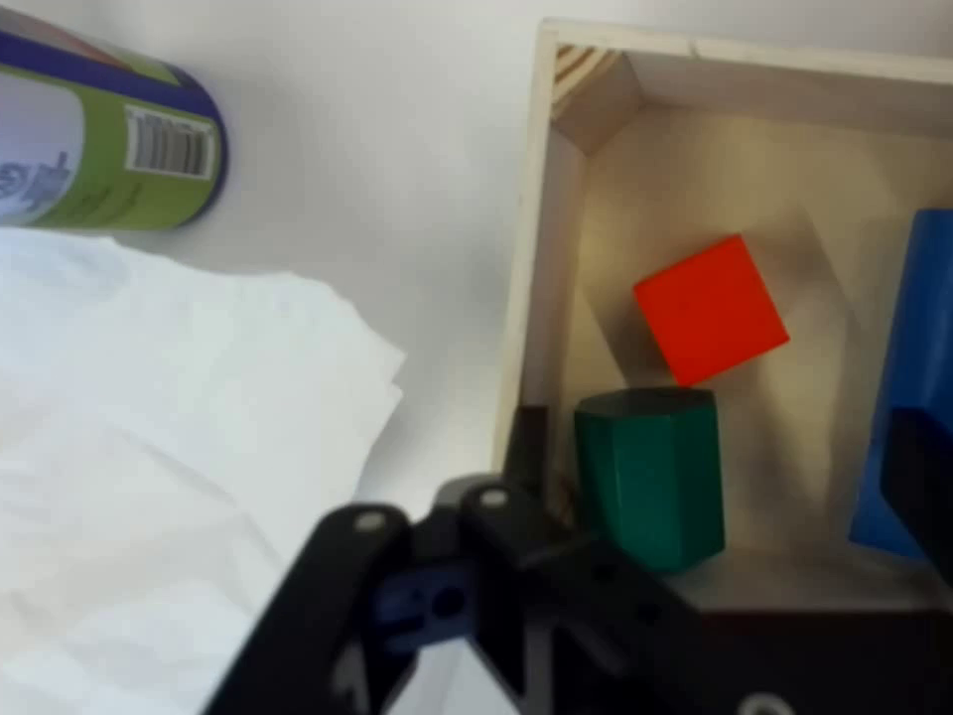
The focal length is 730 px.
Can you tell whether the red block at (705, 301) is broader than 3 inches? Yes or no?
Answer:
no
Given the green block at (647, 435) and the box, return the one closer to the camera.
Answer:
the green block
